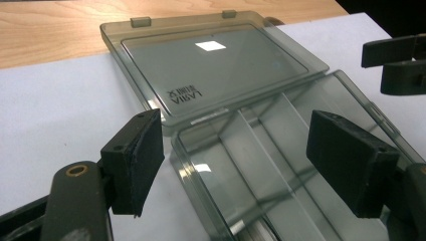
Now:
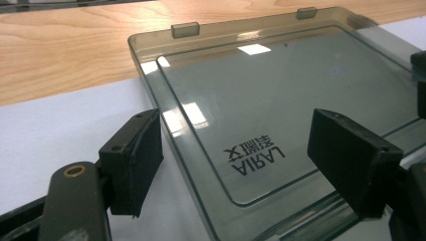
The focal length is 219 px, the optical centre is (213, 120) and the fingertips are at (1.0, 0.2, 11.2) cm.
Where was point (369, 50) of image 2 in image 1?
[268, 41]
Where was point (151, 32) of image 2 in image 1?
[115, 22]
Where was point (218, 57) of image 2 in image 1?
[164, 42]
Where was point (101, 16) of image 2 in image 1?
[73, 9]
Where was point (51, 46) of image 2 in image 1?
[35, 30]
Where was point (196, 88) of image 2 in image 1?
[150, 61]
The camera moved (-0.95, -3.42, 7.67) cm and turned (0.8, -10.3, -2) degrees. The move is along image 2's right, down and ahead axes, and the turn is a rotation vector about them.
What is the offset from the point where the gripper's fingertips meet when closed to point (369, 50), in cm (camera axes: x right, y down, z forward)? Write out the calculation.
In image 1: (268, 41)
Lens distortion: small
Corrected for the turn = (268, 41) rotated by (-0.8, 10.3, 2) degrees = (315, 42)
Parallax in x = 315 - 369 = -54 px
Pixels from centre = 315 - 213 = 102 px
Depth = (focal length * move right - pixels from centre * move ahead) / parallax = (219 * (-0.95) - 102 * 7.67) / (-54) = (-208.05 - 782.34) / (-54) = -990.39 / (-54) = 18.3 cm
Right of the camera: about 13.2 cm
Down from the camera: about -5.9 cm
From the fingertips = (right, down, depth) - fingertips = (13.2, -5.9, 18.3) - (1.0, 0.2, 11.2) = (12.2, -6.1, 7.1) cm
Between the fingers? no
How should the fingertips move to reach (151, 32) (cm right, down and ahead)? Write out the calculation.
In image 1: (115, 22)
Lens distortion: small, but the parallax is too slight for a reliable depth
Estimated depth: about 14.3 cm
Right of the camera = (x - centre x) * depth / focal length = (151 - 213) * 14.3 / 219 = -4.0 cm
Down from the camera = (y - centre y) * depth / focal length = (32 - 120) * 14.3 / 219 = -5.7 cm
From the fingertips = (right, down, depth) - fingertips = (-4.0, -5.7, 14.3) - (1.0, 0.2, 11.2) = (-5.0, -5.9, 3.1) cm
Between the fingers? no
